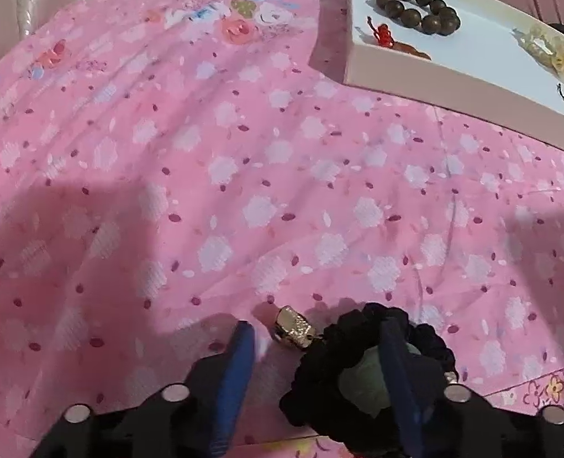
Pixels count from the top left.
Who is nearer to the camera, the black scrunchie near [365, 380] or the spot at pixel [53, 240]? black scrunchie near [365, 380]
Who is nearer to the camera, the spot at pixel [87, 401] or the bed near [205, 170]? spot at pixel [87, 401]
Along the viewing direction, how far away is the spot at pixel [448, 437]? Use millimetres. 60
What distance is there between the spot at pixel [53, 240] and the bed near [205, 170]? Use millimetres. 82
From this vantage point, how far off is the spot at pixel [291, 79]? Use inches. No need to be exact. 8
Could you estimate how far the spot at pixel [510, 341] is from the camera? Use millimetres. 130
